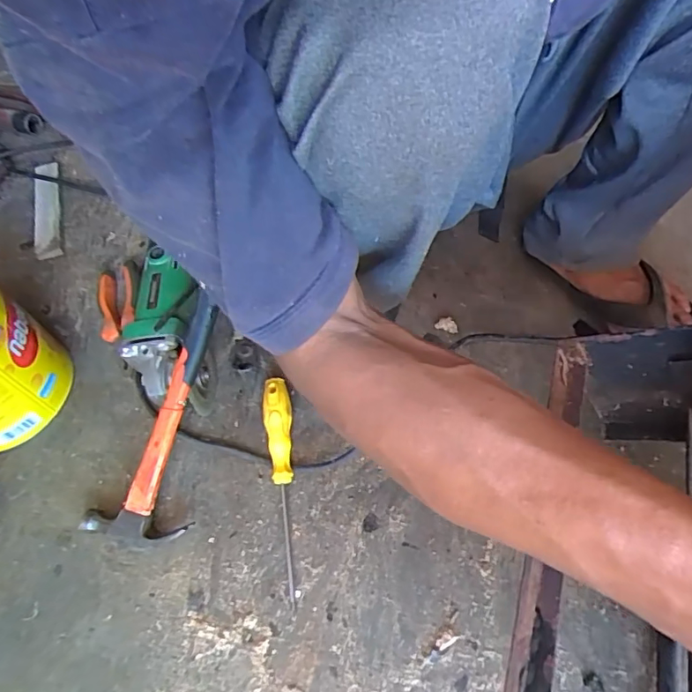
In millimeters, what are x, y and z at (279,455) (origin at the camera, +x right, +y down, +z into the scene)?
(-65, 107, 490)

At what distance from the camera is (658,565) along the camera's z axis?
0.18 meters

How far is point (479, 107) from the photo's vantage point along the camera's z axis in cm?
19.2

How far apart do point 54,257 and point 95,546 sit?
0.42 metres

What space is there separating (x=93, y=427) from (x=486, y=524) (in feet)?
1.48

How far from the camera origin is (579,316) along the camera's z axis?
0.58m

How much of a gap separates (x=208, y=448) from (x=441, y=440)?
0.35m

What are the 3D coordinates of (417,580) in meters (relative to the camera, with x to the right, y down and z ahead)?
(0.064, 0.210, 0.449)

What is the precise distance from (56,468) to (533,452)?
0.48m

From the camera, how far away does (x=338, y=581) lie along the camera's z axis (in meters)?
0.45

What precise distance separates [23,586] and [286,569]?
23.1cm

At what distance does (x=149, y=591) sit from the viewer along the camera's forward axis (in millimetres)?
443

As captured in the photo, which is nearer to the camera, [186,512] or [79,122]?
[79,122]

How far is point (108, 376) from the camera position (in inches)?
22.51

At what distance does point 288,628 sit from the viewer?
0.43 metres

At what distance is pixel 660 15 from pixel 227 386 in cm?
47.8

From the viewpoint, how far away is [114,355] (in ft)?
1.90

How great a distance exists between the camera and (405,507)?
483 mm

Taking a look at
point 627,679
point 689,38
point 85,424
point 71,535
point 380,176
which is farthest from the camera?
point 85,424

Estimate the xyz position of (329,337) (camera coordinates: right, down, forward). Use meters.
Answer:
(-0.009, -0.005, 0.260)

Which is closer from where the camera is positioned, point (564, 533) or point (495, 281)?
point (564, 533)

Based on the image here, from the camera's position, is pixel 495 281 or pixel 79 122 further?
pixel 495 281

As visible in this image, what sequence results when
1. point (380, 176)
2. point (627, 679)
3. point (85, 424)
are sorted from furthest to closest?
point (85, 424)
point (627, 679)
point (380, 176)
